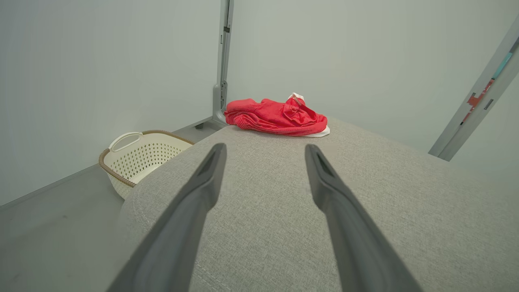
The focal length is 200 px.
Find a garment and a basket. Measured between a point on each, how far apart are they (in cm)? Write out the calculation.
Garment: at (277, 116), depth ≈ 40.8 cm
Basket: at (137, 155), depth ≈ 71.0 cm
Offset across the image ≈ 49.3 cm
Depth offset = 71.0 - 40.8 = 30.2 cm
Straight-line distance = √(offset across the image² + depth offset²) = √(49.3² + 30.2²) = 57.8 cm
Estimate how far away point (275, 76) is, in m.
0.914
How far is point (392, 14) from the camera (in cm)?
62.4
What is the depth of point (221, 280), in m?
0.199
